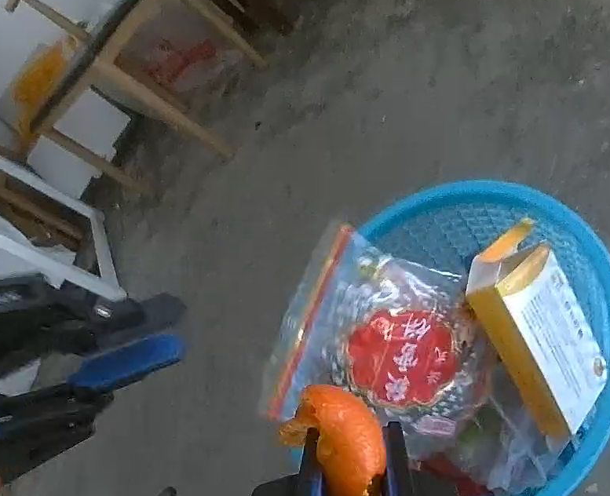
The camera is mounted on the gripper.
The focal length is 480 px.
Find the depth of the chair at (120, 35). Measure in centimetres. -> 89.5 cm
Can you tell how far the yellow box at (544, 326) is from the camera (centimetres)? -> 25.1 cm
Find the distance between the surface at (436, 23) and the camera. Measure in centimetres. -> 82.2 cm
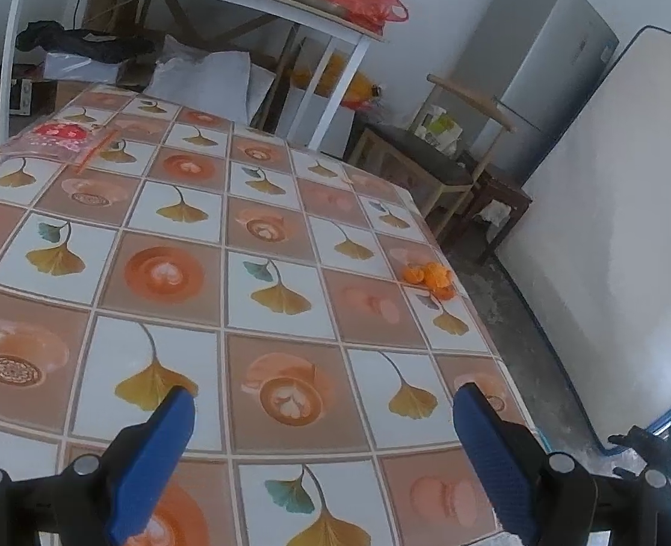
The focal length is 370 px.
Find the depth of the red packet at (53, 141). Measure in centimetres. -> 29.9 cm
Can you tell how far the table at (203, 271) is from the camera (centimetres)? -> 29.8 cm
Find the distance between the surface at (382, 310) and the camera. Measure in centimetres. -> 36.2 cm
